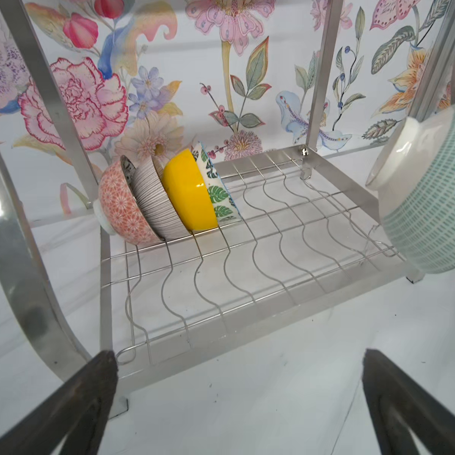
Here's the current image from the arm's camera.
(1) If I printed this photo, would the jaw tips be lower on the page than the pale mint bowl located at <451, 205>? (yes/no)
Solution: Yes.
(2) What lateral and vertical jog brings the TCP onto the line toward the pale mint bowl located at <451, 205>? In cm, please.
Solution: 10.8 centimetres to the right and 3.6 centimetres up.
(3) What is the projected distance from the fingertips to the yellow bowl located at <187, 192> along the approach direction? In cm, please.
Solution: Around 22.7 centimetres.
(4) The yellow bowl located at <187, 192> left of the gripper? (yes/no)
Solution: Yes.
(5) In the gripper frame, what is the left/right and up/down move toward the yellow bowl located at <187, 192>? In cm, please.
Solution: 6.3 centimetres to the left and 2.0 centimetres down.
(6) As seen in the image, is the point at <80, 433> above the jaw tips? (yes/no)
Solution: No.
